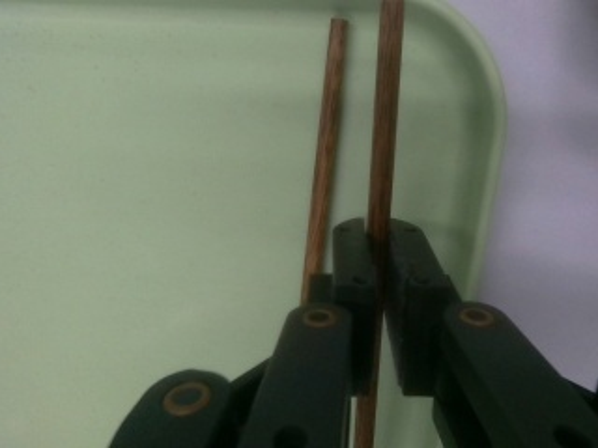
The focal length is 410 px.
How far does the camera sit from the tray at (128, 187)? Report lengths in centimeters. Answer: Approximately 14.6cm
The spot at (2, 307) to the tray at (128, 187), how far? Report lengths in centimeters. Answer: Approximately 8.7cm
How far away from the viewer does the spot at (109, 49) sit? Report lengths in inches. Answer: Approximately 5.2in
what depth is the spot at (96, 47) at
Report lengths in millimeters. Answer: Approximately 134mm
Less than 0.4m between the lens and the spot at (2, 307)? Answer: Yes
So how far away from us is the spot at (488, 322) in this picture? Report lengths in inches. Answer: Approximately 2.6in
